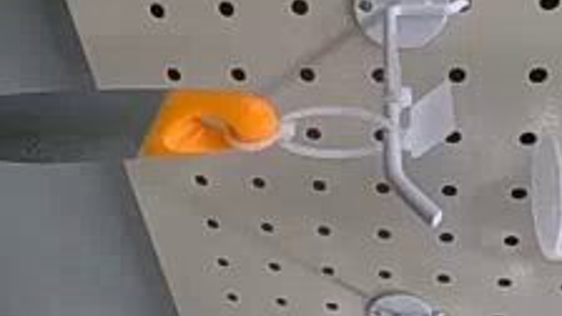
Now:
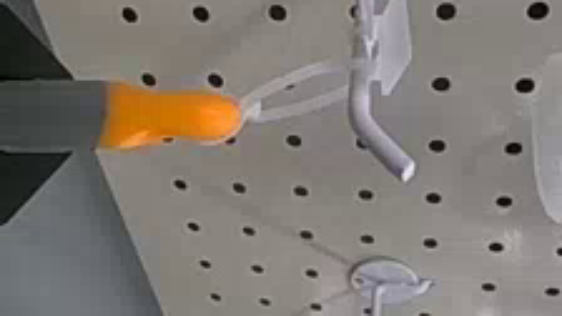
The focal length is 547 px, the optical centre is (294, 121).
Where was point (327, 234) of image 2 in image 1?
[348, 270]
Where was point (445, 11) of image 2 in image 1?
[456, 74]
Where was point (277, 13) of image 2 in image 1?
[306, 75]
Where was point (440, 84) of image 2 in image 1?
[452, 137]
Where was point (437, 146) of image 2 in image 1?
[450, 191]
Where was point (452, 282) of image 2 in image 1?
[464, 314]
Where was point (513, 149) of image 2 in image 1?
[518, 194]
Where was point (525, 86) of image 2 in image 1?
[528, 139]
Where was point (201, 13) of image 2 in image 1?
[239, 74]
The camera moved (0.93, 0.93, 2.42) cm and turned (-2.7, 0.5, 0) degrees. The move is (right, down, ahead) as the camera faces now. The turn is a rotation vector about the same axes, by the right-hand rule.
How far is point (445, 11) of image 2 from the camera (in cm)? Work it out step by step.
Match in image 1: (456, 74)
Lens distortion: small
With the camera's turn undone = (456, 74) rotated by (2.7, -0.5, 0) degrees = (452, 48)
Shift in y = 48 − 11 = 37 px
Pixels from centre = 48 − 121 = -73 px
Depth = (focal length × move down − pixels from centre × move ahead) / shift = (547 × 0.93 − (-73) × 2.42) / 37 = (508.71 − (-176.66)) / 37 = 685.37 / 37 = 18.5 cm
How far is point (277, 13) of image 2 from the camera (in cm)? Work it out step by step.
Match in image 1: (306, 75)
Lens distortion: small
With the camera's turn undone = (306, 75) rotated by (2.7, -0.5, 0) degrees = (301, 49)
Shift in y = 49 − 13 = 36 px
Pixels from centre = 49 − 121 = -72 px
Depth = (focal length × move down − pixels from centre × move ahead) / shift = (547 × 0.93 − (-72) × 2.42) / 36 = (508.71 − (-174.24)) / 36 = 682.95 / 36 = 19.0 cm
